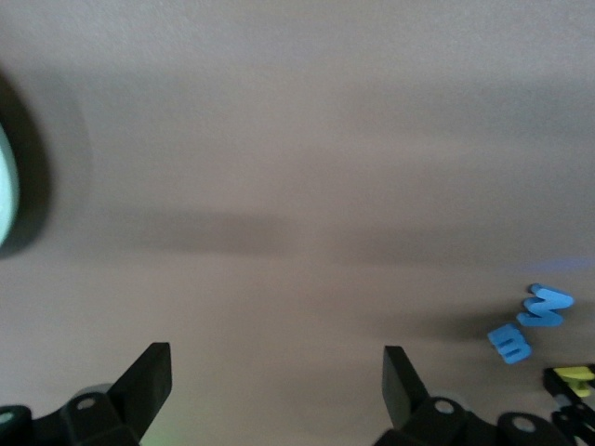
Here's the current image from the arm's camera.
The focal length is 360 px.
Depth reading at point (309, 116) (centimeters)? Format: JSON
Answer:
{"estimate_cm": 24.6}
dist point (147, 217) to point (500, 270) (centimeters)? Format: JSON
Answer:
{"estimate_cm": 28.6}
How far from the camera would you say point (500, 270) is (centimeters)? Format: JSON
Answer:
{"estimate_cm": 28.8}
